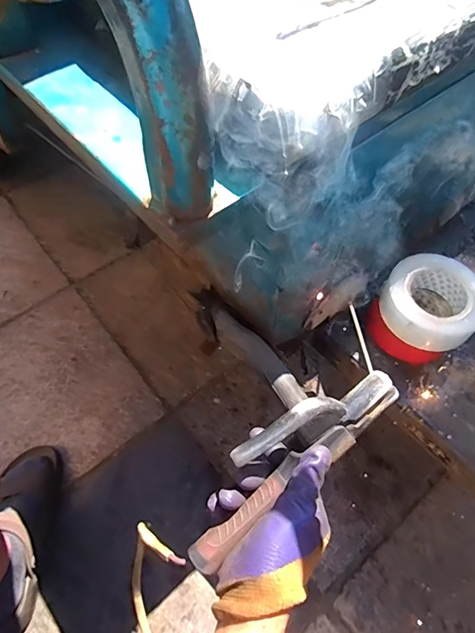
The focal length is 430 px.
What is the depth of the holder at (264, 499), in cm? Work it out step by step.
Endpoints: (188, 556), (385, 372)
Real size ≈ 23.9 cm
Apparent size = √((385 − 188)² + (556 − 372)²) = 270 px
Distance = focal length × real size ÷ apparent size = 430 × 23.9 ÷ 270 = 38.1 cm
